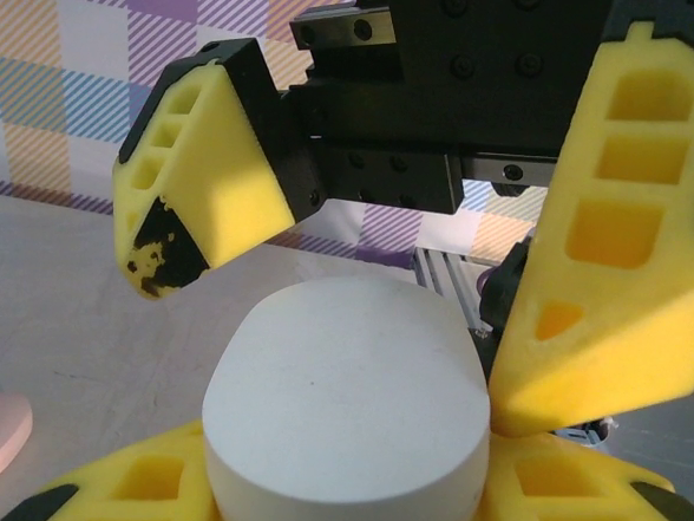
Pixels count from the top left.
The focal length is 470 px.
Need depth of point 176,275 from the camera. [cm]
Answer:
12.0 centimeters
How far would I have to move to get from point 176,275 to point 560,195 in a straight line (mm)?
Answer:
93 millimeters
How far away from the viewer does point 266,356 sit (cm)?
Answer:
6.9 centimeters
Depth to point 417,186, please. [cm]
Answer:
14.9 centimeters
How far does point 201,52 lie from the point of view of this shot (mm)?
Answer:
137 millimeters
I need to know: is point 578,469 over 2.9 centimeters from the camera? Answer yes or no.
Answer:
Yes
